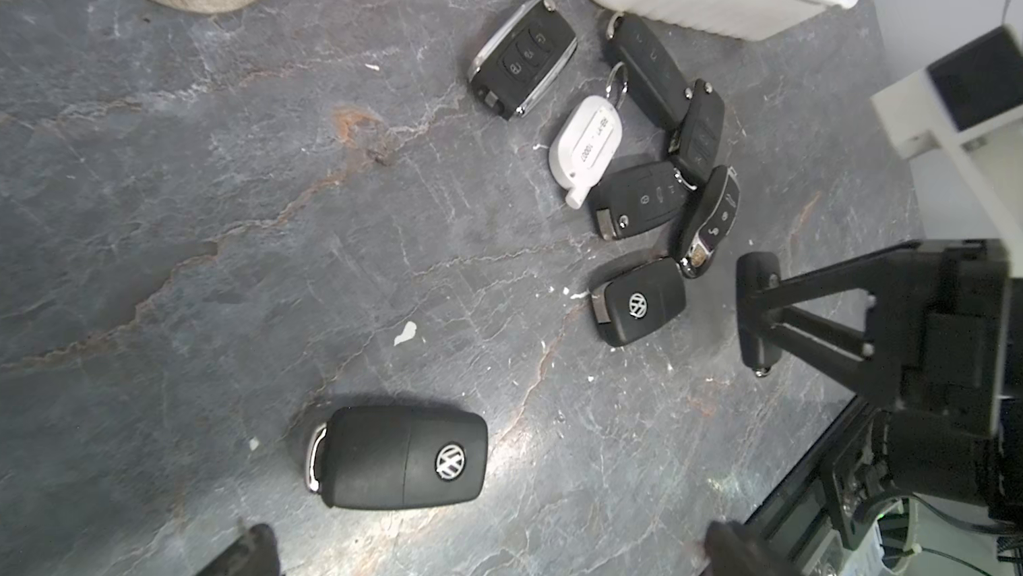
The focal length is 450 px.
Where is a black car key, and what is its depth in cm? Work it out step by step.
Pixel: (391, 457)
Opposite edges: (307, 457), (486, 457)
Size in the image = 486 - 307 = 179 px
Real size: about 6.6 cm
Distance = focal length * real size / size in the image = 450 * 6.6 / 179 = 16.6 cm
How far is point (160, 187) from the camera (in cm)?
14.7
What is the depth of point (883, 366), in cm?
20.2
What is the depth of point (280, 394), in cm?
16.0
